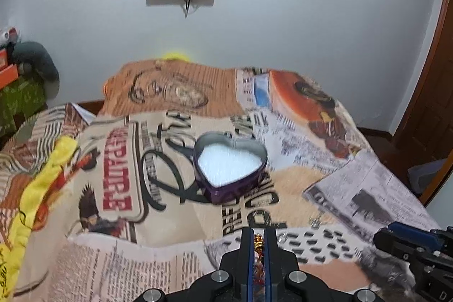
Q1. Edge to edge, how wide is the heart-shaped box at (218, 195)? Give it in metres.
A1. 0.088

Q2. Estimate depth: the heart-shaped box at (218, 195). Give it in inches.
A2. 10.3

